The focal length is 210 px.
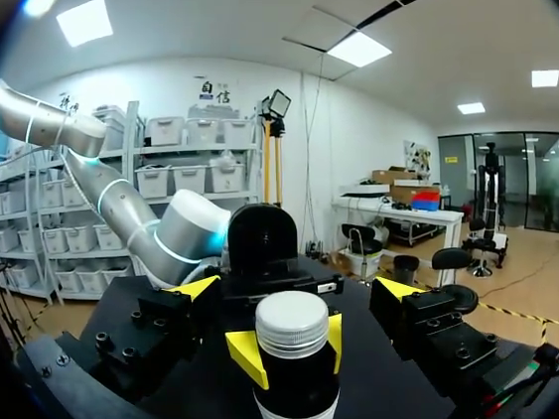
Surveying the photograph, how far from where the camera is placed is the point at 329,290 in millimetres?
193

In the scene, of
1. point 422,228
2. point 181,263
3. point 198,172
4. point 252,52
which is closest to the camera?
point 181,263

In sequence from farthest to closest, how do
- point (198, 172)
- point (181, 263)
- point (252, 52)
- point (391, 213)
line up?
point (252, 52) > point (391, 213) > point (198, 172) > point (181, 263)

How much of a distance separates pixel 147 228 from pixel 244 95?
7.542 ft

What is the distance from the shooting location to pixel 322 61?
210.2 cm

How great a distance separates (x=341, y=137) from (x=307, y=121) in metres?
0.565

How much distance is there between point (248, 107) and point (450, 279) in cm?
283.4

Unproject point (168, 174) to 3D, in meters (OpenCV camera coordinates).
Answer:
(-0.897, -0.278, 1.498)

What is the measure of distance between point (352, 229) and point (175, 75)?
2.460 m

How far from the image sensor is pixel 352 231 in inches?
62.64

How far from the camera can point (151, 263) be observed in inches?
11.34

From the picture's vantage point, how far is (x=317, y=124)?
100.50 inches

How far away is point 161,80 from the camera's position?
1.758 m

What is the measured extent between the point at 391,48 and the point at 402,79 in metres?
0.873

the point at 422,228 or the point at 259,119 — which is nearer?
the point at 259,119

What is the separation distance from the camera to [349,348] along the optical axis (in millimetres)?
272

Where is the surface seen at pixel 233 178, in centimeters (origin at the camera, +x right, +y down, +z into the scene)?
(-37.9, -25.7, 169.2)

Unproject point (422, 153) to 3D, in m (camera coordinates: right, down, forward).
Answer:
(3.064, -1.229, 3.648)

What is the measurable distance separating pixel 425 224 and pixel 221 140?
123.53 inches

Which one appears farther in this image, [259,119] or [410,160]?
[410,160]

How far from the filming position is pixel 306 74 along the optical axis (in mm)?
2420

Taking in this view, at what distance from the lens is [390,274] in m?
1.958

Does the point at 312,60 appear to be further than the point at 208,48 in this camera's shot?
Yes
